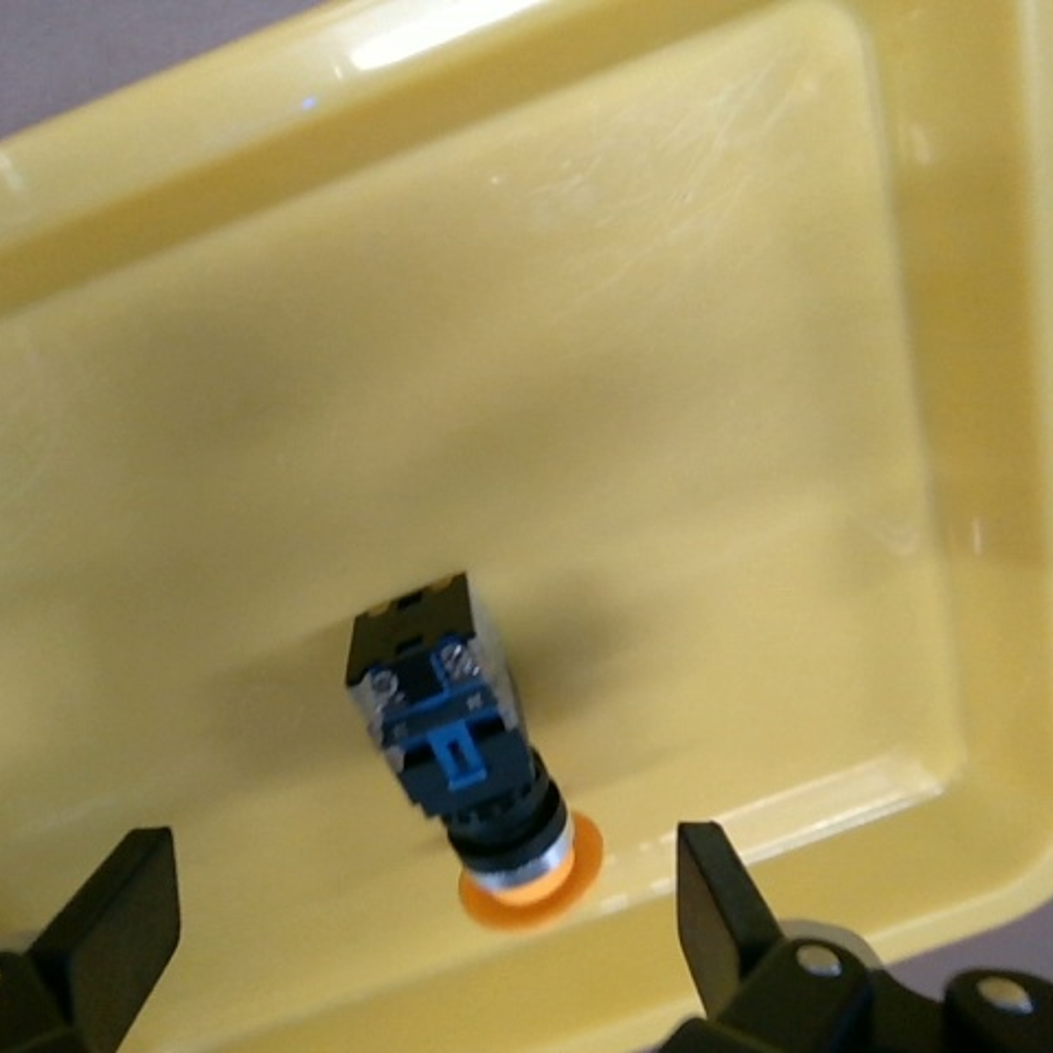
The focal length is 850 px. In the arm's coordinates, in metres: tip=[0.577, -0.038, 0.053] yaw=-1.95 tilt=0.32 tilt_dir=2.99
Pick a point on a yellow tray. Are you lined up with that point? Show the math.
Yellow tray: at (676, 319)
Going straight down, the gripper lands at: (424, 771)
Gap right in the picture ≈ 0.059 m
Gap up in the picture ≈ 0.088 m
Picture right, in the arm's axes = (cos(yaw), sin(yaw)) = (cos(-1.95), sin(-1.95)) = (-0.370, -0.929)
Picture up, in the arm's axes = (-sin(yaw), cos(yaw)) = (0.929, -0.370)
Move = gap right * picture right + gap up * picture up = 0.059 * (-0.370, -0.929) + 0.088 * (0.929, -0.370) = (0.060, -0.087) m
Target = tip + move = (0.577, -0.038) + (0.060, -0.087) = (0.637, -0.125) m
Length of the move = sqrt(0.060^2 + (-0.087)^2) = 0.106 m
Lined up (within 0.02 m)? 0.106 >= 0.02, so no
